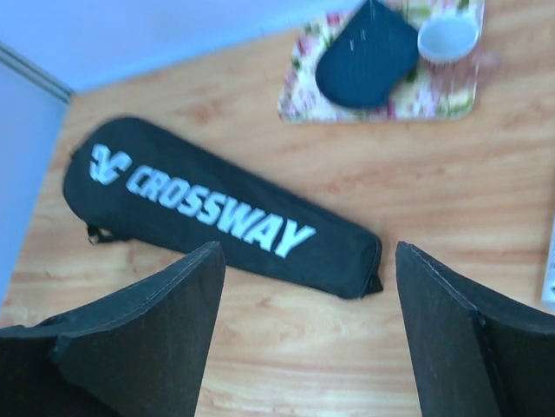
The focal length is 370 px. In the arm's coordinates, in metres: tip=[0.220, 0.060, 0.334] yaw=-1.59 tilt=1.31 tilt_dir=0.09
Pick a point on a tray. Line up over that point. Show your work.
Tray: at (419, 102)
Spot straight below the gripper: (412, 327)
Offset right in the picture ≈ 0.043 m
Offset up in the picture ≈ 0.301 m
Picture right, in the arm's axes = (cos(yaw), sin(yaw)) = (cos(-1.59), sin(-1.59)) = (-0.019, -1.000)
Picture up, in the arm's axes = (-sin(yaw), cos(yaw)) = (1.000, -0.019)
Move = offset right × picture right + offset up × picture up = 0.043 × (-0.019, -1.000) + 0.301 × (1.000, -0.019) = (0.300, -0.049) m
Target = tip + move = (0.220, 0.060) + (0.300, -0.049) = (0.520, 0.011) m
Distance to move = √(0.300² + (-0.049)²) = 0.304 m
Lined up before the move (within 0.02 m)? 0.304 ≥ 0.02, so no
